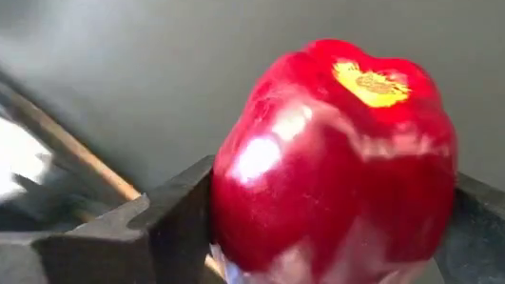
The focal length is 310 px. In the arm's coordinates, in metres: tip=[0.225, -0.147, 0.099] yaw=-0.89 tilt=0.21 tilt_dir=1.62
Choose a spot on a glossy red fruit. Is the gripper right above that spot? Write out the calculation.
Glossy red fruit: at (335, 162)
Where the gripper would land: (316, 168)
Offset right in the picture ≈ 0.008 m
Offset up in the picture ≈ 0.019 m
Picture right, in the arm's axes = (cos(yaw), sin(yaw)) = (cos(-0.89), sin(-0.89)) = (0.629, -0.777)
Picture up, in the arm's axes = (-sin(yaw), cos(yaw)) = (0.777, 0.629)
Move = offset right × picture right + offset up × picture up = 0.008 × (0.629, -0.777) + 0.019 × (0.777, 0.629) = (0.020, 0.006) m
Goal = tip + move = (0.225, -0.147) + (0.020, 0.006) = (0.245, -0.141) m
Length of the move = √(0.020² + 0.006²) = 0.021 m
Lined up (within 0.02 m)? 0.021 ≥ 0.02, so no
